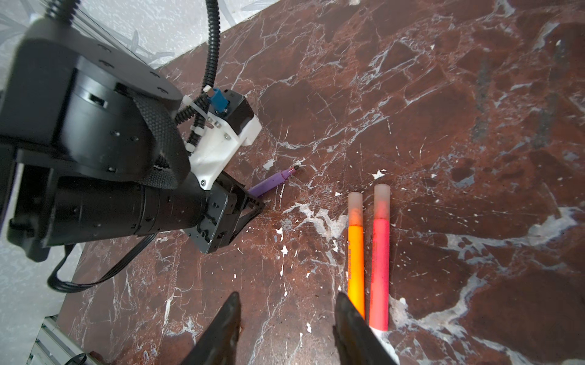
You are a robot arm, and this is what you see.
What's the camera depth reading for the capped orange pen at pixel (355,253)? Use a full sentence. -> Relative to the camera, the capped orange pen at pixel (355,253) sits at a depth of 21.1 cm.
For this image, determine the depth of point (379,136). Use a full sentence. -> From where the picture was taken, point (379,136) is about 25.0 cm away.
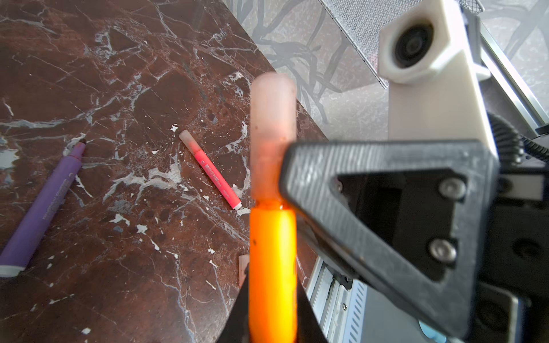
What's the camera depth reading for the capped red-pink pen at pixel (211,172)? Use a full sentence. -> Relative to the camera, the capped red-pink pen at pixel (211,172) sits at a depth of 28.3 cm.
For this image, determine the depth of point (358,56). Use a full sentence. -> From where the picture was taken, point (358,56) is about 54.4 cm away.
